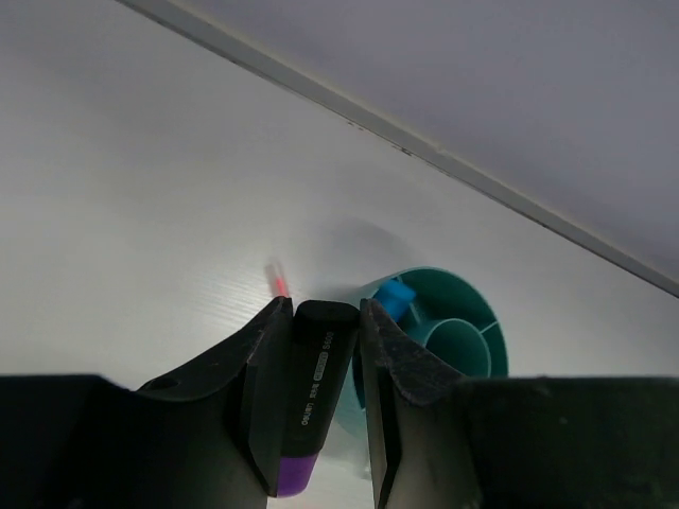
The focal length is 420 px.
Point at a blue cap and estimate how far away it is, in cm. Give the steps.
Pixel: (395, 296)
Edge pixels: (378, 288), (408, 308)
Span in the image = √((408 - 378)² + (308 - 288)²) = 36 px
True span ≈ 2.7 cm
Depth = focal length · true span / span in the image = 420 · 2.7 / 36 = 31.5 cm
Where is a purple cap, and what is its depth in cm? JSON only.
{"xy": [295, 471], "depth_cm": 16.9}
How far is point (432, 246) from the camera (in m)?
0.457
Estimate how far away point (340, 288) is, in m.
0.399
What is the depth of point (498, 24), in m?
0.346
